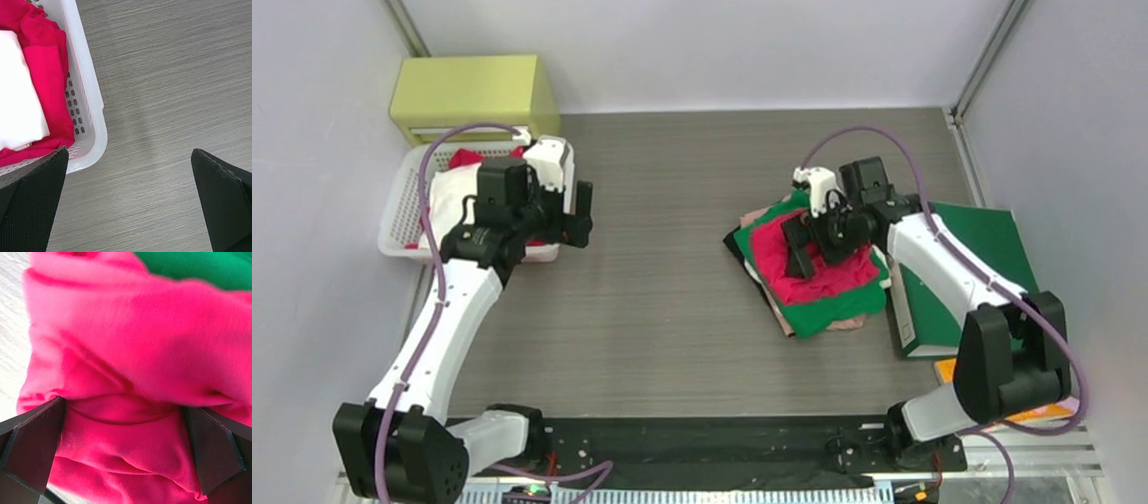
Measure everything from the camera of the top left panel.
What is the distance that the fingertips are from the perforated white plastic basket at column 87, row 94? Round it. 5 inches.
